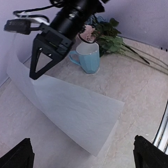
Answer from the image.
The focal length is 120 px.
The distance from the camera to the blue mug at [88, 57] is 42.3 centimetres.
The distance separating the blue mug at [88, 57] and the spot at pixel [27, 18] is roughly 26.2 centimetres.
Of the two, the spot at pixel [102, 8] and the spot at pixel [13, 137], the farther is the spot at pixel [13, 137].
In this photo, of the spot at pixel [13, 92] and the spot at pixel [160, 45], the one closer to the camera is the spot at pixel [13, 92].
